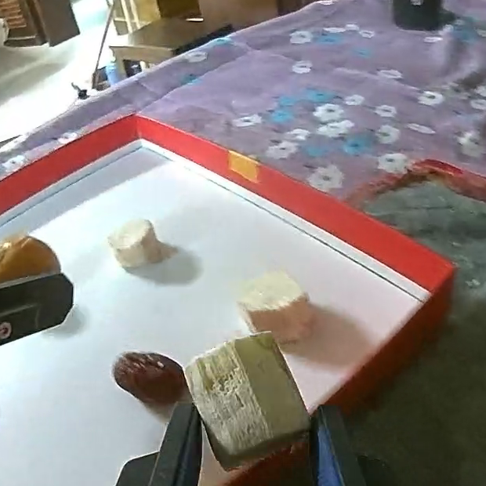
If the pale cut chunk is handed over to where the red date sits, which way does it travel in the image, left or right?
A: right
B: left
B
Sliding the pale cut chunk toward the red date? Push it left or right, as the camera sees it?
A: left
B: right
A
If you ran a tape measure from the lens to each object, which of the red date or the pale cut chunk would give the larger reading?
A: the red date
B: the pale cut chunk
A
With fake shallow focus locked on the nearest part of the scene, which of the red date or the pale cut chunk would look softer?
A: the pale cut chunk
B: the red date
B
